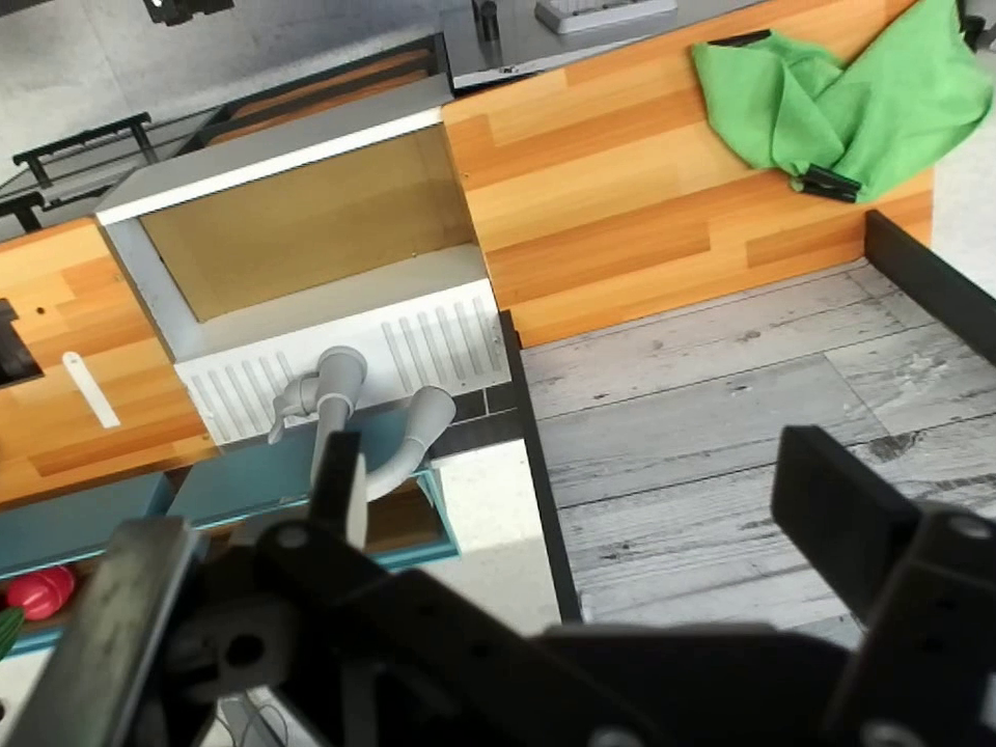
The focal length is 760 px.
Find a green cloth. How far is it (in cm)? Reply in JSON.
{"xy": [881, 109], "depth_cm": 64.0}
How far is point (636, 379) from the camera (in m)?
0.683
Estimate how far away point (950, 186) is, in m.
1.296
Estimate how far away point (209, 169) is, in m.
0.725
